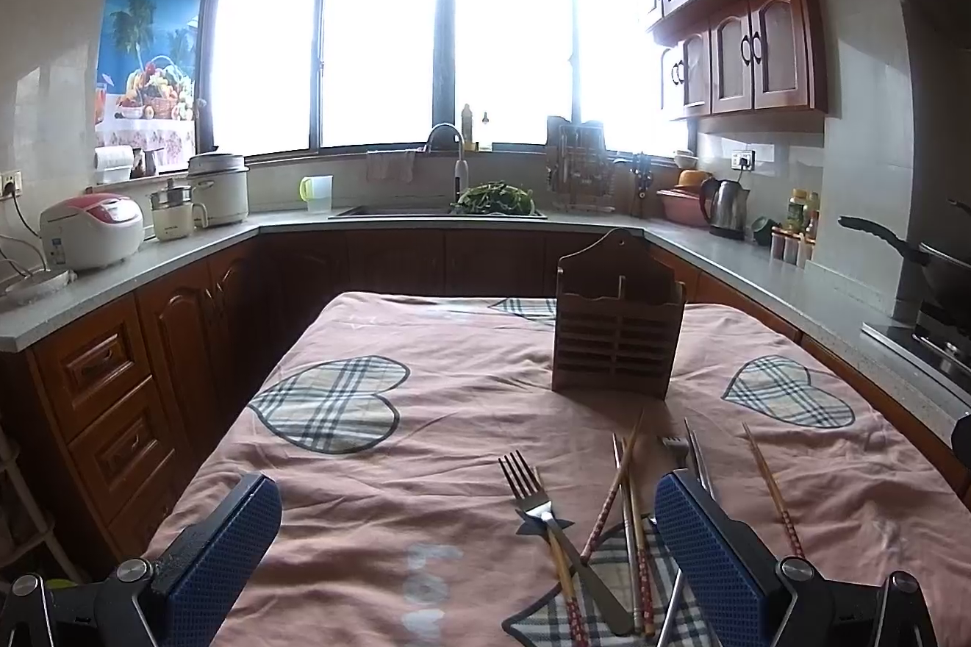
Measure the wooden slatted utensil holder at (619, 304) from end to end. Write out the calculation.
True size ≈ 18.9 cm
Opposite edges: (613, 389), (625, 230)
Size in pixels = √((625 - 613)² + (389 - 230)²) = 159 px
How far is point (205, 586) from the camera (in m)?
0.068
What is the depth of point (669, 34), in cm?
150.6
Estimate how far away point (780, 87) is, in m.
0.920
